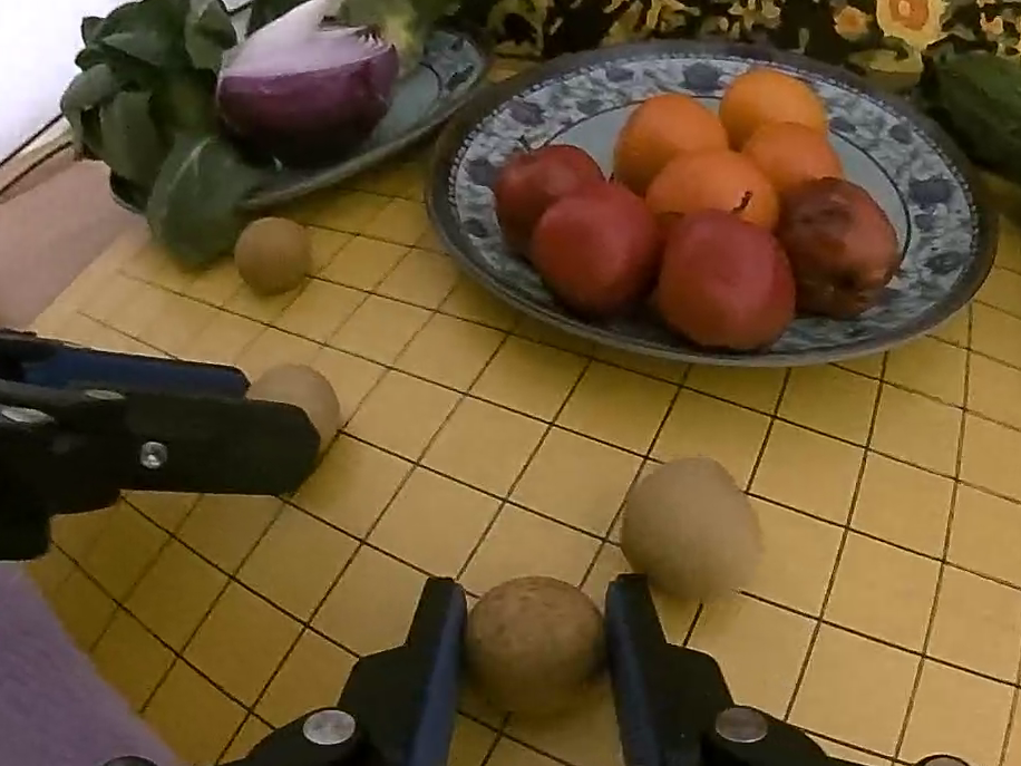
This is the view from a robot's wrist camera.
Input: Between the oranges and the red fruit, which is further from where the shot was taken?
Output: The oranges
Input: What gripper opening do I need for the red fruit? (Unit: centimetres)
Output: 2.9 centimetres
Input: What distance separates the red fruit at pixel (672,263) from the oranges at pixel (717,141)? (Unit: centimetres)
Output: 5.8 centimetres
